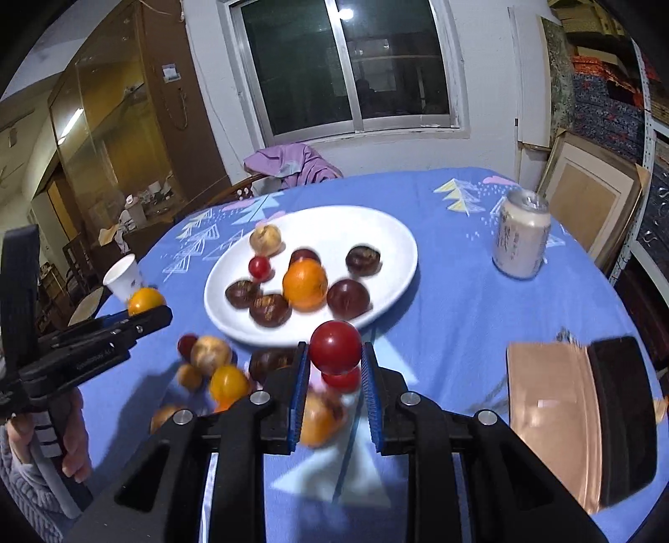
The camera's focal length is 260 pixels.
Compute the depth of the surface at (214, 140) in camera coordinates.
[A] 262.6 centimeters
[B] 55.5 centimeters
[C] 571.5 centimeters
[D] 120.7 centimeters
[D]

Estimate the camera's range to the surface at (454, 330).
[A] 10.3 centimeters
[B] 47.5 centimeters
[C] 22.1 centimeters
[C]

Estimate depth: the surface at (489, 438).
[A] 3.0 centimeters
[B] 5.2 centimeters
[B]

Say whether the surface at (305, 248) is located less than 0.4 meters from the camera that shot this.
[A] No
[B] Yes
[B]

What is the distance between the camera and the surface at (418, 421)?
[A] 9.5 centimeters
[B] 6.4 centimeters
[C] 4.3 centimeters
[B]

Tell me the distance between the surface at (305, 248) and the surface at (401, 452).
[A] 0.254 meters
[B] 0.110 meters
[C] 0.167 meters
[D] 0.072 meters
[A]

